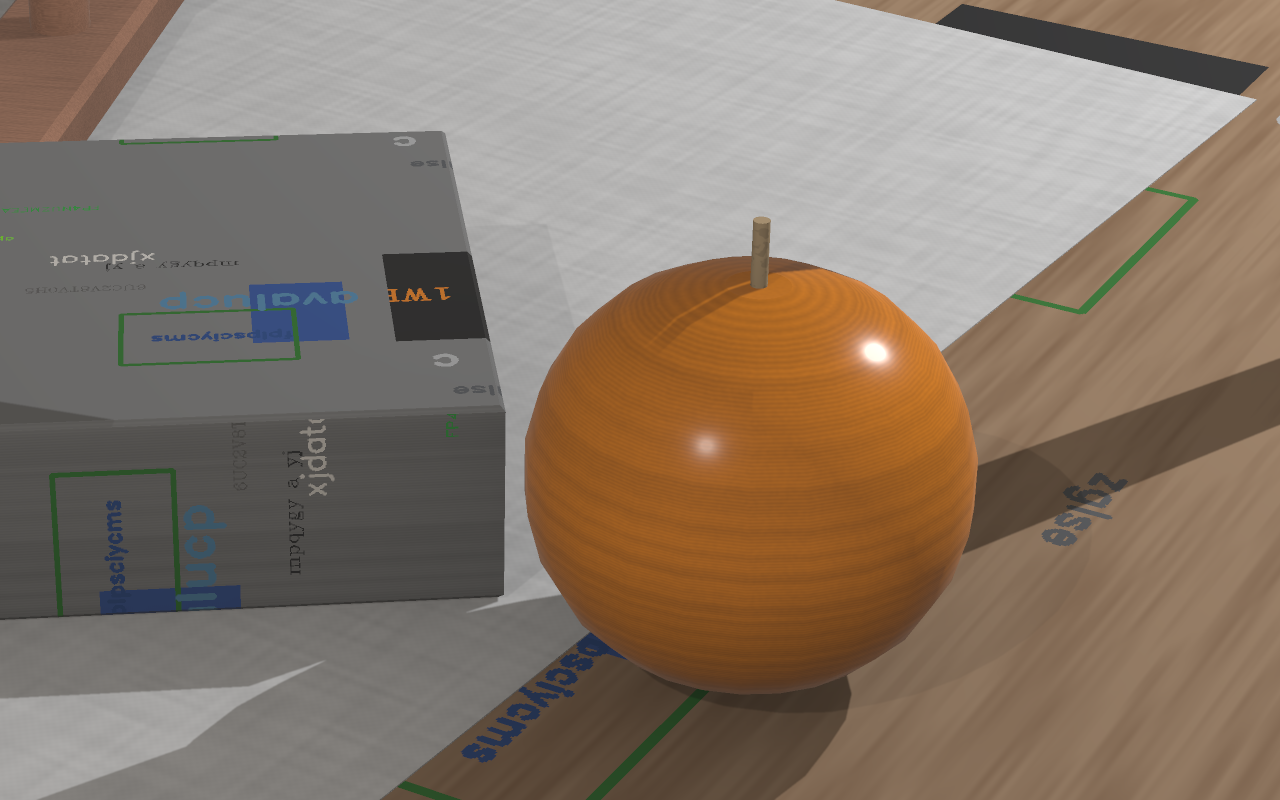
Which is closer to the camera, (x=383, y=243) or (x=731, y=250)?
(x=383, y=243)

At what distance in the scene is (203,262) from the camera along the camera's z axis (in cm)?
54.5

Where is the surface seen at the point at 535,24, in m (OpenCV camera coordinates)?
(-0.023, -0.083, 0.740)

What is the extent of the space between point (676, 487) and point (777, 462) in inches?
0.57

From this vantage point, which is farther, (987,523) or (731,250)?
(731,250)

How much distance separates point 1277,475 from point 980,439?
0.050 metres

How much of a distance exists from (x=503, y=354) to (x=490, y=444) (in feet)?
0.295

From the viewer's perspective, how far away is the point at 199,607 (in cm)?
51.1

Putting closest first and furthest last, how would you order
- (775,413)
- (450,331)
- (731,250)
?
(775,413) → (450,331) → (731,250)

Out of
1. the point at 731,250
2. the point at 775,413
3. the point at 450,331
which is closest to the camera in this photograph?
the point at 775,413

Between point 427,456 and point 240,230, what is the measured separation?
73mm

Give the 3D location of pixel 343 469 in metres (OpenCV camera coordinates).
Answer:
(-0.045, 0.010, 0.504)

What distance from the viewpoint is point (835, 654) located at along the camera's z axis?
1.555ft

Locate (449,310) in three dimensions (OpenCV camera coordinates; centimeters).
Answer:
(-3.0, -1.4, 53.2)

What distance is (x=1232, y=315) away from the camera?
2.023ft

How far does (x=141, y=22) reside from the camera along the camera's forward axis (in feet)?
2.317

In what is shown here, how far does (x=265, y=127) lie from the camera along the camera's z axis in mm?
683

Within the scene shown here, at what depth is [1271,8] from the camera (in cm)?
76.2

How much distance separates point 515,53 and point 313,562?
23.7 cm

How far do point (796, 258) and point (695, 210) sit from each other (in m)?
0.028

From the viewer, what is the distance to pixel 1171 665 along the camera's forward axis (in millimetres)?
506

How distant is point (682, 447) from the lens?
1.512 feet
